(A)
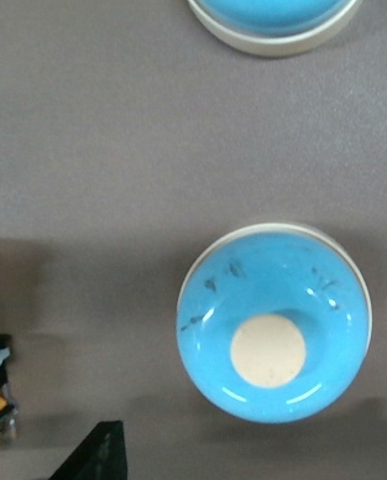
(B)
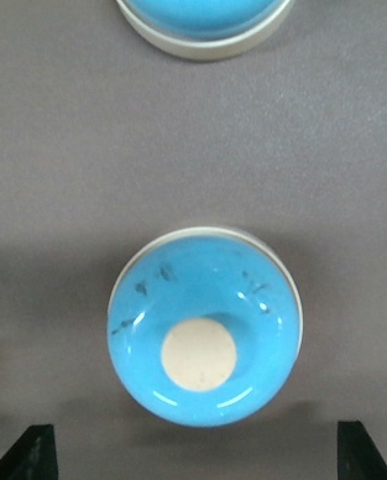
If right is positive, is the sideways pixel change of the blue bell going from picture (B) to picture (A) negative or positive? Positive
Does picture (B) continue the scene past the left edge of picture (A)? No
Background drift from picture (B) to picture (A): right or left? Right
